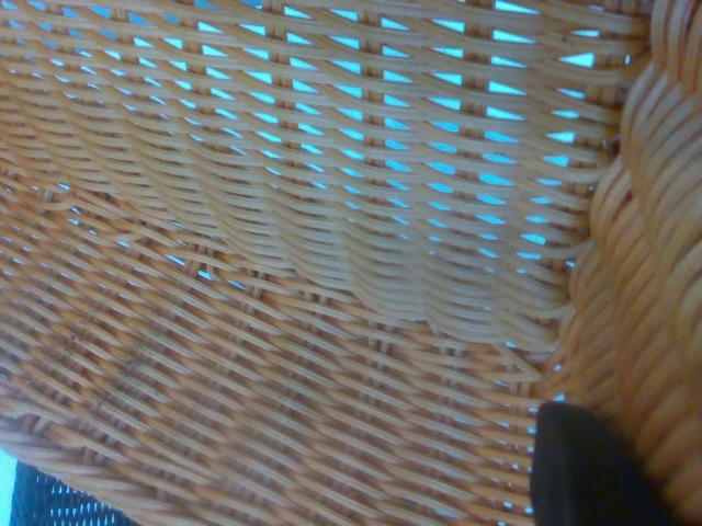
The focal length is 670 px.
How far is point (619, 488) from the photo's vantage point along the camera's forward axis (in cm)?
9.3

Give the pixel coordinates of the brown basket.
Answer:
(274, 274)

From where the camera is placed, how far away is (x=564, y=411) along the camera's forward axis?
0.115 metres

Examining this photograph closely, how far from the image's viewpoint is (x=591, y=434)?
0.350 feet
